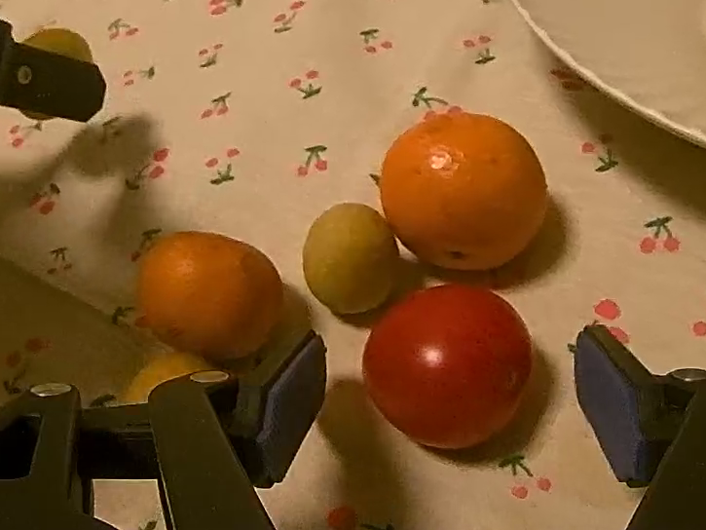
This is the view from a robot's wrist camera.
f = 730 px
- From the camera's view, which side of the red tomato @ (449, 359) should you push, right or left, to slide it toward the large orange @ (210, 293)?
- right
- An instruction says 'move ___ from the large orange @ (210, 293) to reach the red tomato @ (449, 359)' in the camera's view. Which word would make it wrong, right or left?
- left
